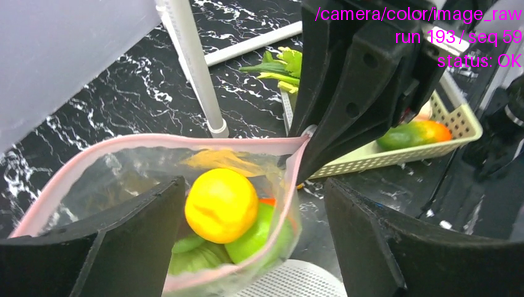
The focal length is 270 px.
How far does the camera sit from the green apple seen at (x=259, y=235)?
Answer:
273 mm.
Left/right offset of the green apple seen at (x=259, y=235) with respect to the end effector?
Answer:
5 mm right.
